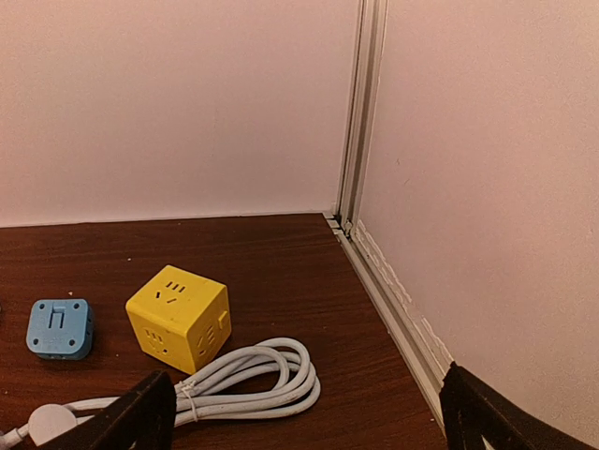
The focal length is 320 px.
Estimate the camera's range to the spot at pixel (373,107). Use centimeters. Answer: 42.7 centimeters
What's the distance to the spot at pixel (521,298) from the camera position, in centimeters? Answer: 19.8 centimeters
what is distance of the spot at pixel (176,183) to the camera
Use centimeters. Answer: 44.2 centimeters
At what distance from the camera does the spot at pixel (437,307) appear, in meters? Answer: 0.308 meters
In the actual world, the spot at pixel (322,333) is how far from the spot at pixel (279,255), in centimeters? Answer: 12.7 centimeters
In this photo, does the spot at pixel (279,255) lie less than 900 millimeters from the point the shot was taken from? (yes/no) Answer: Yes
